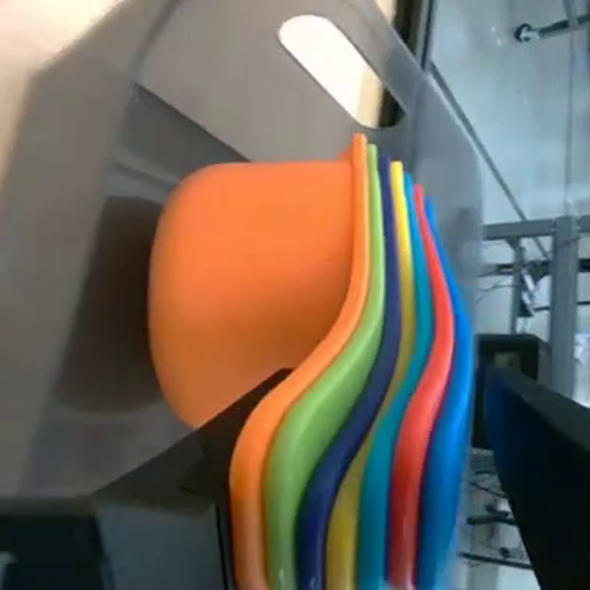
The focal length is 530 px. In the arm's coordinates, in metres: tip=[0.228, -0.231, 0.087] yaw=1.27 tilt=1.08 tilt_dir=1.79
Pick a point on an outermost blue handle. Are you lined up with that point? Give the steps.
Outermost blue handle: at (461, 412)
Spot straight below the gripper: (106, 375)
Gap right in the image ≈ -0.014 m (measured in the arm's xy plane; from this camera angle, the point appears right of the landing spot)
Gap up in the image ≈ -0.002 m
Image right, in the arm's axes = (cos(yaw), sin(yaw)) = (cos(1.27), sin(1.27)) = (0.296, 0.955)
Image up, in the arm's axes = (-sin(yaw), cos(yaw)) = (-0.955, 0.296)
Move = gap right × image right + gap up × image up = -0.014 × (0.296, 0.955) + (-0.002) × (-0.955, 0.296) = (-0.002, -0.014) m
Target = tip + move = (0.228, -0.231) + (-0.002, -0.014) = (0.226, -0.245) m
Length of the move = √((-0.002)² + (-0.014)²) = 0.014 m
Lined up (within 0.02 m)? 0.014 < 0.02, so yes
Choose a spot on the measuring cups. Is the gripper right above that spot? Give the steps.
Measuring cups: at (258, 264)
Spot straight below the gripper: (106, 375)
Gap right in the image ≈ -0.007 m (measured in the arm's xy plane; from this camera angle, the point appears right of the landing spot)
Gap up in the image ≈ 0.027 m
Image right, in the arm's axes = (cos(yaw), sin(yaw)) = (cos(1.27), sin(1.27)) = (0.296, 0.955)
Image up, in the arm's axes = (-sin(yaw), cos(yaw)) = (-0.955, 0.296)
Move = gap right × image right + gap up × image up = -0.007 × (0.296, 0.955) + 0.027 × (-0.955, 0.296) = (-0.028, 0.001) m
Target = tip + move = (0.228, -0.231) + (-0.028, 0.001) = (0.200, -0.230) m
Length of the move = √((-0.028)² + 0.001²) = 0.028 m
Lined up (within 0.02 m)? 0.028 ≥ 0.02, so no
